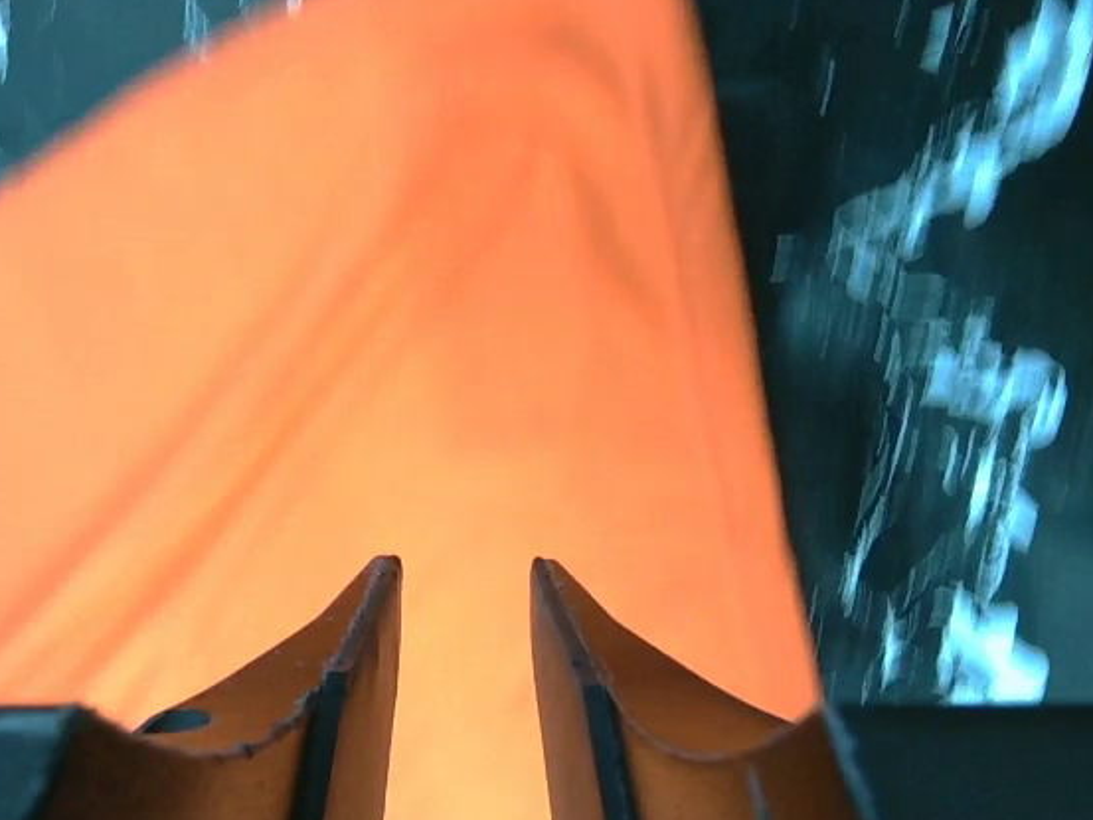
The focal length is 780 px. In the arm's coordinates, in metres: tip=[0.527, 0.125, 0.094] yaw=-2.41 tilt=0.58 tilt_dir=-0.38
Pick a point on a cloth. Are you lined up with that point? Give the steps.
Cloth: pixel (348, 346)
Spot straight below the gripper: (547, 445)
Gap right in the image ≈ -0.059 m
Gap up in the image ≈ 0.026 m
Image right, in the arm's axes = (cos(yaw), sin(yaw)) = (cos(-2.41), sin(-2.41)) = (-0.744, -0.668)
Image up, in the arm's axes = (-sin(yaw), cos(yaw)) = (0.668, -0.744)
Move = gap right × image right + gap up × image up = -0.059 × (-0.744, -0.668) + 0.026 × (0.668, -0.744) = (0.061, 0.020) m
Goal = tip + move = (0.527, 0.125) + (0.061, 0.020) = (0.588, 0.145) m
Distance to move = √(0.061² + 0.020²) = 0.064 m
Lined up (within 0.02 m)? 0.064 ≥ 0.02, so no
